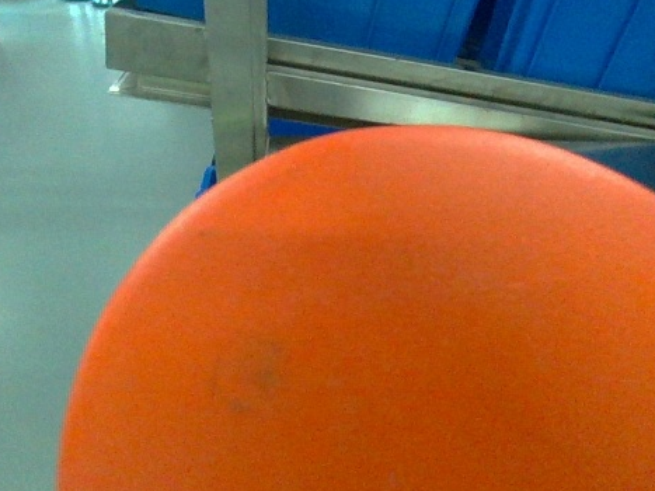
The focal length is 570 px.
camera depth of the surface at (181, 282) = 70 millimetres.
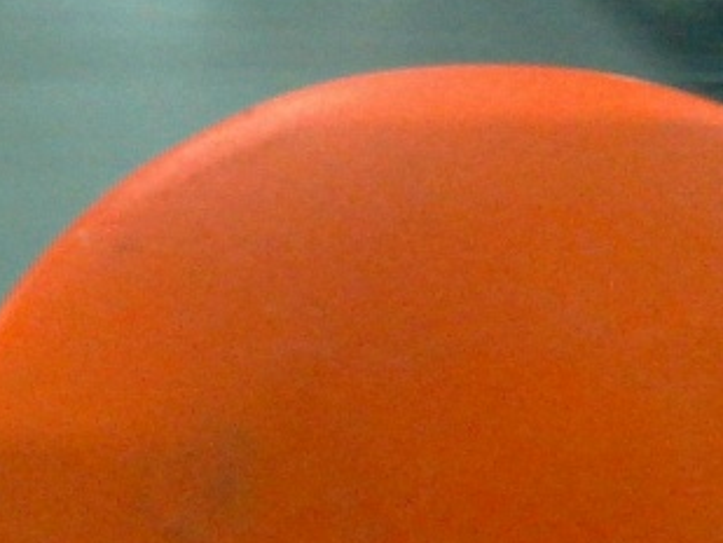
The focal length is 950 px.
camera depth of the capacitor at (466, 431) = 67 millimetres.
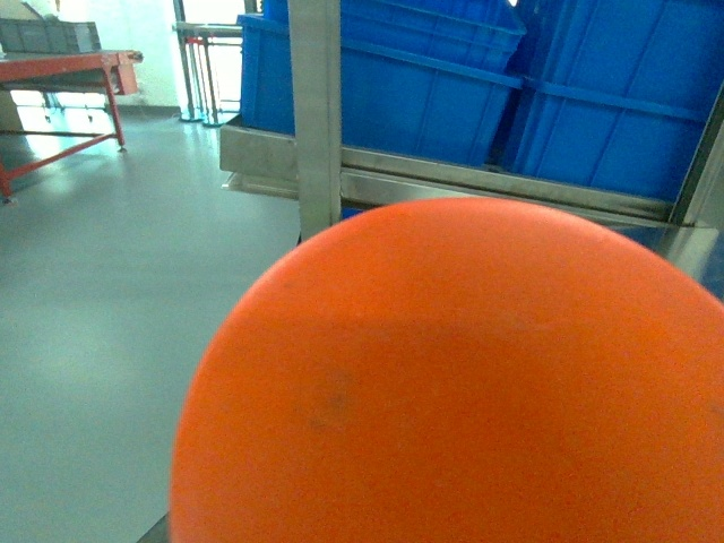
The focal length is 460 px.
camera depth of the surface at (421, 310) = 68 millimetres.
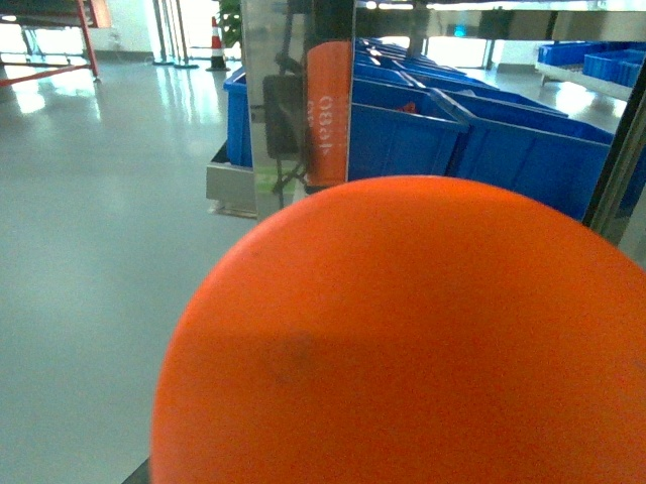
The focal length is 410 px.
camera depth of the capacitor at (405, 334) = 65 millimetres.
